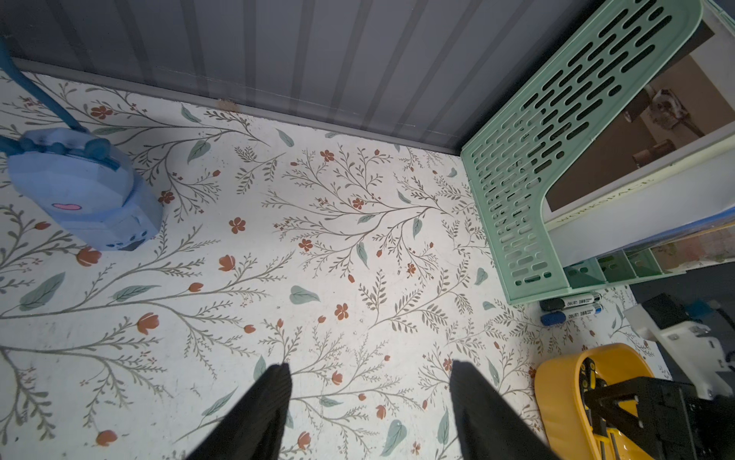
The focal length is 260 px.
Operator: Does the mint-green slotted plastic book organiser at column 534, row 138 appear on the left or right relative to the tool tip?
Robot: The answer is right.
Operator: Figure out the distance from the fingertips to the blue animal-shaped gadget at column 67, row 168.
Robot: 207 millimeters.
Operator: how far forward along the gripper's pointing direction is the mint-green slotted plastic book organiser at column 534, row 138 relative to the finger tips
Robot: 287 millimeters.
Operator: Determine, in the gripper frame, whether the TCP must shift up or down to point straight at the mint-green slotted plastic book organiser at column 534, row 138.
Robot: You'd move up.
